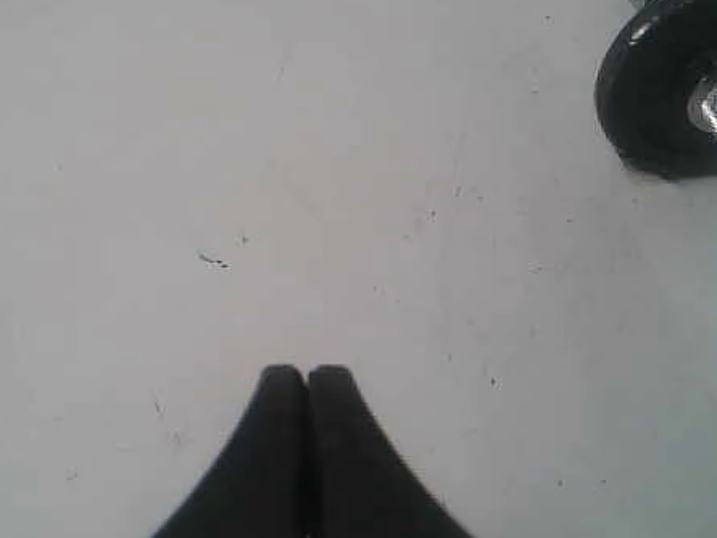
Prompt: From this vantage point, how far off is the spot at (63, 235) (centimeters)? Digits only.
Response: 32.5

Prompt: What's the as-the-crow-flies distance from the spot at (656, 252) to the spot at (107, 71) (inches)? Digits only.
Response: 10.9

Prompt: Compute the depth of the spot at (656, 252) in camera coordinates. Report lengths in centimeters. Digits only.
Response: 30.6

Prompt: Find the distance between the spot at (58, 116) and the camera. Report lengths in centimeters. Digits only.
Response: 38.0

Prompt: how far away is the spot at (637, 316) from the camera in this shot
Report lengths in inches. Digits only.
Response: 11.3

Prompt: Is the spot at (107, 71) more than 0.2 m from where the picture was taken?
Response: yep

